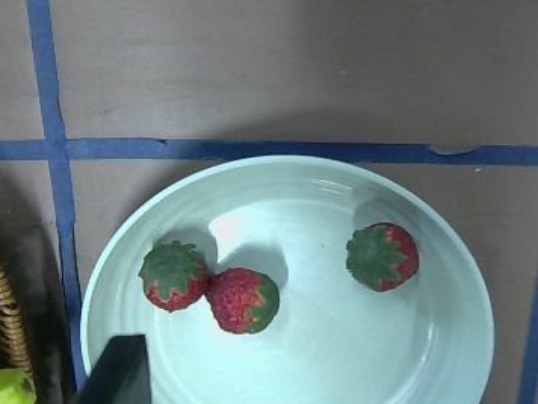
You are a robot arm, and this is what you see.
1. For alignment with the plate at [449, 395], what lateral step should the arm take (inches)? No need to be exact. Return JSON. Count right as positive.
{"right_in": 2}
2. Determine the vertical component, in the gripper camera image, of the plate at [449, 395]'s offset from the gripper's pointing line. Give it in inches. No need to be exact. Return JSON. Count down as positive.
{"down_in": 4}
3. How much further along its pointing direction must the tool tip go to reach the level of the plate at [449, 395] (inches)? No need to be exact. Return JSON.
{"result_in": 7}
